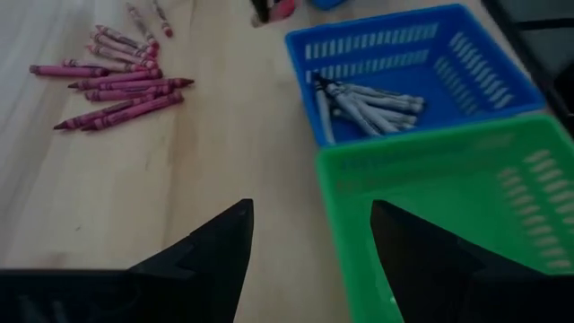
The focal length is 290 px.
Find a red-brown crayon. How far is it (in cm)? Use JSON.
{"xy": [162, 102], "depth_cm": 26.4}
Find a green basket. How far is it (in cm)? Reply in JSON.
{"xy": [479, 176], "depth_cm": 21.8}
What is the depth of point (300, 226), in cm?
21.0
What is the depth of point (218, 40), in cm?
31.0
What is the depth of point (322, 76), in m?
0.255
